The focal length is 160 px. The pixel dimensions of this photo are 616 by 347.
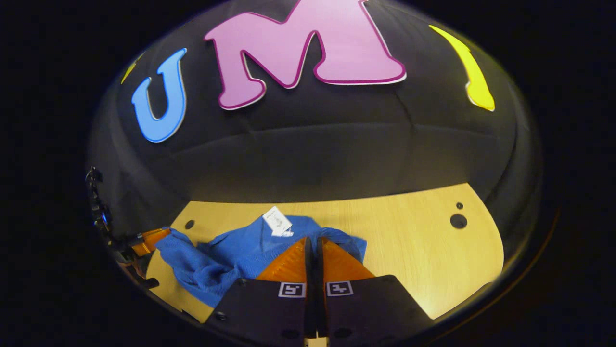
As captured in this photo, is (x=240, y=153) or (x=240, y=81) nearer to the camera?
(x=240, y=81)

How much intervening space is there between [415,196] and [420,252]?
0.19m

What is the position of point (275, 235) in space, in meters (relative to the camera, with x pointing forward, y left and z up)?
(0.348, 0.082, -0.161)

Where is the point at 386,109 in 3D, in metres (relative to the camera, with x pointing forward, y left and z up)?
(0.260, -0.160, 0.157)

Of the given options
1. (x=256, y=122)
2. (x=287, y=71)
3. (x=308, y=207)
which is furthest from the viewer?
(x=308, y=207)

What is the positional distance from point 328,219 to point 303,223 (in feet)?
0.21

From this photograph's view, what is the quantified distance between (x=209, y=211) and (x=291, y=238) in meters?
0.39

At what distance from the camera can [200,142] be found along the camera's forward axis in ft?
1.22

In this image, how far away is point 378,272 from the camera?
217mm

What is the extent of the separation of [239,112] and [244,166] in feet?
0.56

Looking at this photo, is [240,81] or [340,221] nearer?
[240,81]

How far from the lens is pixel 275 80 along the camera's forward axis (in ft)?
0.83

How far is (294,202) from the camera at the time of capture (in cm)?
46.9

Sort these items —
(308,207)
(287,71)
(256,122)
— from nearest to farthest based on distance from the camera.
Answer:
(287,71) → (256,122) → (308,207)

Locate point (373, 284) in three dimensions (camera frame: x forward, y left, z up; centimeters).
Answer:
(6.0, -3.6, -6.7)

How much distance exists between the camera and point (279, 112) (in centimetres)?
29.9

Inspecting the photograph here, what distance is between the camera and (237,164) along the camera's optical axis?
40.6 cm

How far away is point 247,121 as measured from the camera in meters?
0.32

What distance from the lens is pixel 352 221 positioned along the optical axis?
0.35 metres

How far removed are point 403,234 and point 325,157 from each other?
0.895 feet

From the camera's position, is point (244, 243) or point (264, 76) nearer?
point (264, 76)

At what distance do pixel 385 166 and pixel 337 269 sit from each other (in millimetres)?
328

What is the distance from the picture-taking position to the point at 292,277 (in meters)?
0.08
